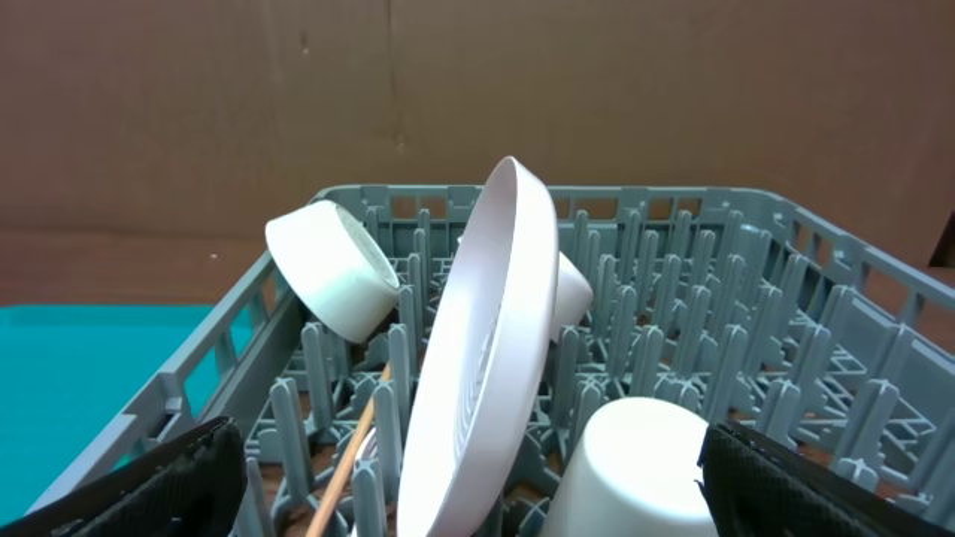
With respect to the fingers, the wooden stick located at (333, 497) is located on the left.
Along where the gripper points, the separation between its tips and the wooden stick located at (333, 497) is 10 cm.
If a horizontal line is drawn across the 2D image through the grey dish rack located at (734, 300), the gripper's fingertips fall below it.
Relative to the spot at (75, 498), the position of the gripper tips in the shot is higher.
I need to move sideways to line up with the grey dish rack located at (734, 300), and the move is 23 cm to the right.
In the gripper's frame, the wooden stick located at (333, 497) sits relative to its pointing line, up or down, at 14 cm down.
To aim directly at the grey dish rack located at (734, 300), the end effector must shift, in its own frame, down.
